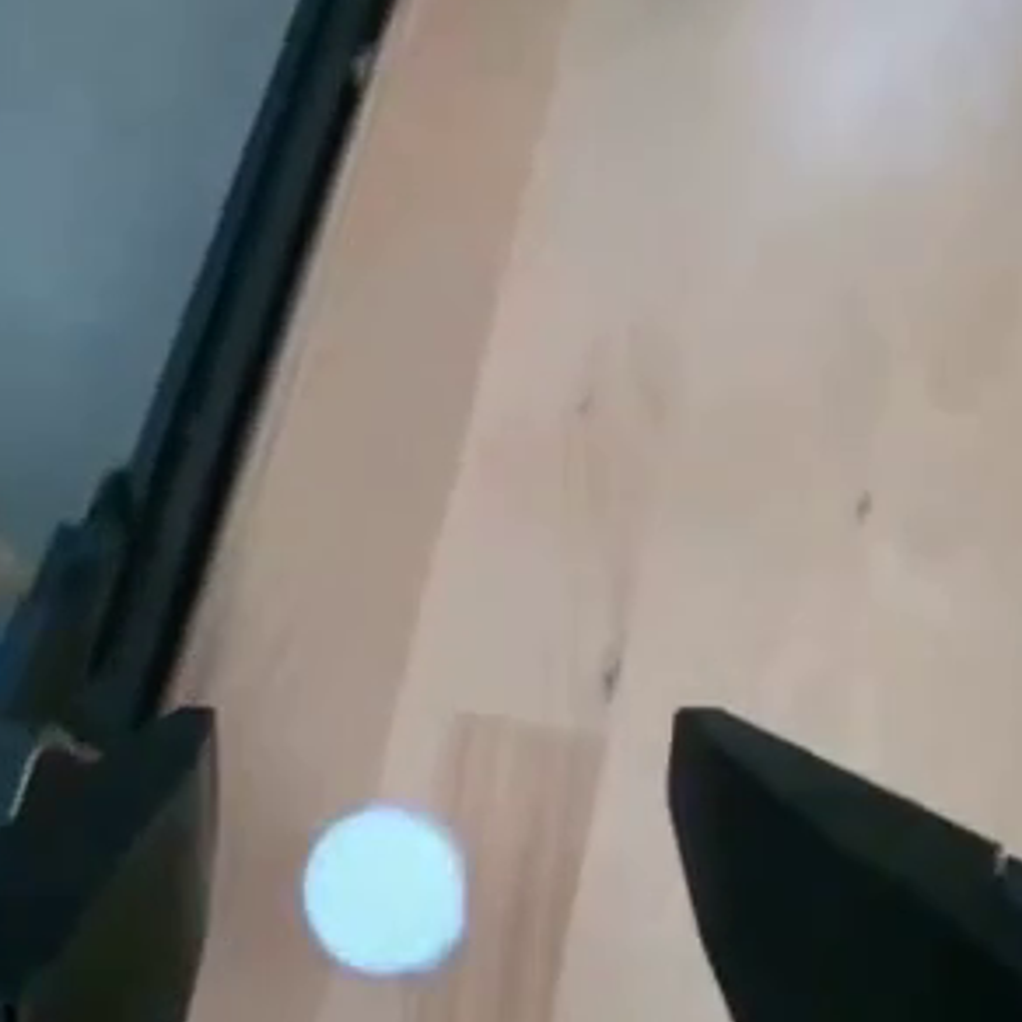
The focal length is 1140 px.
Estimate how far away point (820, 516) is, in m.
0.269
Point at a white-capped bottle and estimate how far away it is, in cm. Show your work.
Pixel: (383, 890)
Edge pixels: (385, 806), (385, 974)
Size in pixels = 974 - 806 = 168 px
True size ≈ 2.6 cm
Distance from the camera = focal length · true size / size in pixels = 1140 · 2.6 / 168 = 17.6 cm
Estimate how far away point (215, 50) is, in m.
1.294
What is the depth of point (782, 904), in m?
0.089
